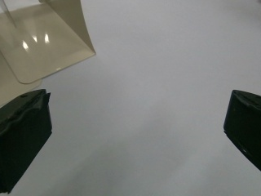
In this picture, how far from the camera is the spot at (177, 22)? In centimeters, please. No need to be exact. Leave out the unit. 26
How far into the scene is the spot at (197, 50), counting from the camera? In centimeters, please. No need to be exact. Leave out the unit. 23
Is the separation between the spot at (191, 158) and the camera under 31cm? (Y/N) Y
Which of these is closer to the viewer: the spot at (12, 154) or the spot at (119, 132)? spot at (12, 154)
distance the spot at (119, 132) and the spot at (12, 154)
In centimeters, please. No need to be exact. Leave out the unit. 10
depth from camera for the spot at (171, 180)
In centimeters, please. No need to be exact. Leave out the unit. 14
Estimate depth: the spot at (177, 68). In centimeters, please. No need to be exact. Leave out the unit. 21
